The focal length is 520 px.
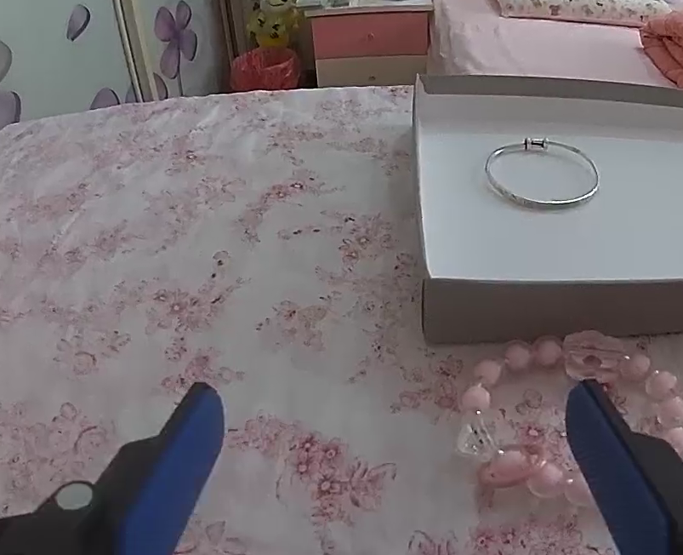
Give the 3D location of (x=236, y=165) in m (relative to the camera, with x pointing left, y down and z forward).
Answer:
(0.069, -0.072, 0.330)

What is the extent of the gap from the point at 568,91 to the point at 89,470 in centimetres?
35.8

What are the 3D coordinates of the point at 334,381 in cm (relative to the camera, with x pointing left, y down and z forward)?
(0.3, 4.0, 19.7)

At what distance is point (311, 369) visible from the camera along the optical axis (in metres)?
0.20

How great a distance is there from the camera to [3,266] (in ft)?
0.90

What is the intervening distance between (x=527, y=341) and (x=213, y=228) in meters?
0.17

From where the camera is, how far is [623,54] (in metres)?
1.26

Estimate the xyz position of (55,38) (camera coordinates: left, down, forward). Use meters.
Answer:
(0.694, -0.548, 1.011)

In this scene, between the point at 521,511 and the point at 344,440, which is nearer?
the point at 521,511

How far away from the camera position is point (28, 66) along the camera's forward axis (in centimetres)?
93.1

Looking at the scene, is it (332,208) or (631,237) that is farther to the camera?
(332,208)

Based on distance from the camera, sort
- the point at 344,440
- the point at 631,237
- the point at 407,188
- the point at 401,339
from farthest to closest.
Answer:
the point at 407,188
the point at 631,237
the point at 401,339
the point at 344,440

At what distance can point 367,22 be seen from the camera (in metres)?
1.74

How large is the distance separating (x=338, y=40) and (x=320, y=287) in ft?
5.88

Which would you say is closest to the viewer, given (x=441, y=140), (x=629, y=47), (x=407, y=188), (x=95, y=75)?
(x=407, y=188)

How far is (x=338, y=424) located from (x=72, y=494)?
119mm

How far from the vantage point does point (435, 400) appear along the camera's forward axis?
7.35 inches

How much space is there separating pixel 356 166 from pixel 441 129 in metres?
0.07

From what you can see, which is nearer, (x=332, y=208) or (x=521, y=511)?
(x=521, y=511)

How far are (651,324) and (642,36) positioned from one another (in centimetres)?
153.9

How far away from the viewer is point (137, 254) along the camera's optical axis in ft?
0.88

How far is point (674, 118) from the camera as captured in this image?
316mm

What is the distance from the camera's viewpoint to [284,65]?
1.78 metres
